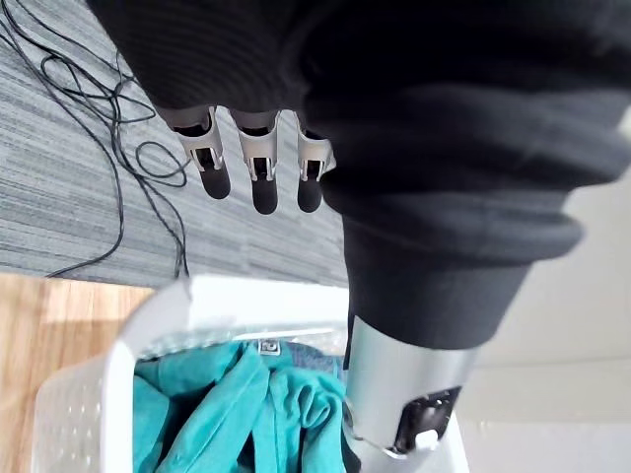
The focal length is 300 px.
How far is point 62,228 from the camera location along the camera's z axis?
0.588m

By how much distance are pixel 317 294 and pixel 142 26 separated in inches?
5.05

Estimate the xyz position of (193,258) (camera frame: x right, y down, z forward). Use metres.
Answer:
(-0.344, 0.033, 0.793)

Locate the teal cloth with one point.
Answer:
[227,413]

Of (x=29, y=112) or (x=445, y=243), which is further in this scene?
(x=29, y=112)

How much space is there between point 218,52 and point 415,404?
94mm

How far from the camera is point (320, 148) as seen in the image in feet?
0.453

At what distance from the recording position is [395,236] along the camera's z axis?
6.1cm

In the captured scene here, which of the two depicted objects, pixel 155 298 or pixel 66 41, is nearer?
pixel 155 298

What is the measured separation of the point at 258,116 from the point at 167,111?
0.031m

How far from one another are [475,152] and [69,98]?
0.909 meters

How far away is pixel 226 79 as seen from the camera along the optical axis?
2.94 inches

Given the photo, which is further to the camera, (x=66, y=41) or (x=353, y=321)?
(x=66, y=41)

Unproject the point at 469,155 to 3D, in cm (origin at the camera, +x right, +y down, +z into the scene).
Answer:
(2.5, -1.5, 5.1)

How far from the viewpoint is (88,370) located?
11.0cm

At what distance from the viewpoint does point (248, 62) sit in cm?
6.6

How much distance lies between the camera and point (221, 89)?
0.080 m

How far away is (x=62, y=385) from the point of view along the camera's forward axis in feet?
0.410
